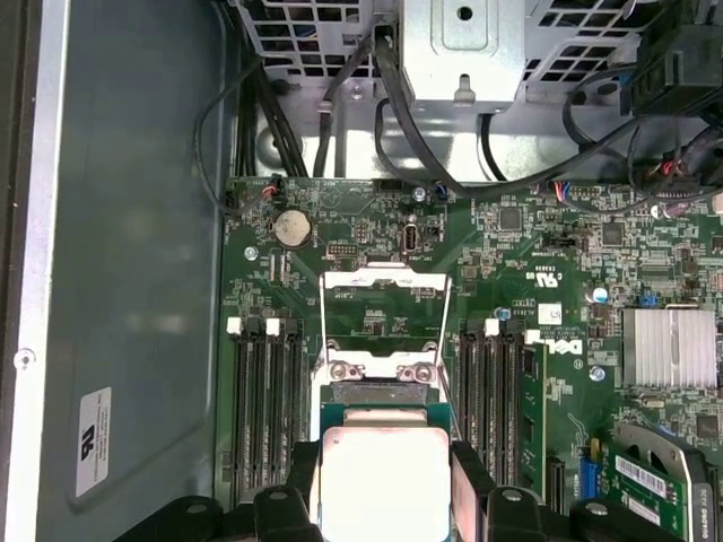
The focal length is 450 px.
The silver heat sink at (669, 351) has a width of 4.6 centimetres.
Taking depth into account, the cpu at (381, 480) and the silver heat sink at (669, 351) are 18.5 centimetres apart.
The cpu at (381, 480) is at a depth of 14.6 centimetres.
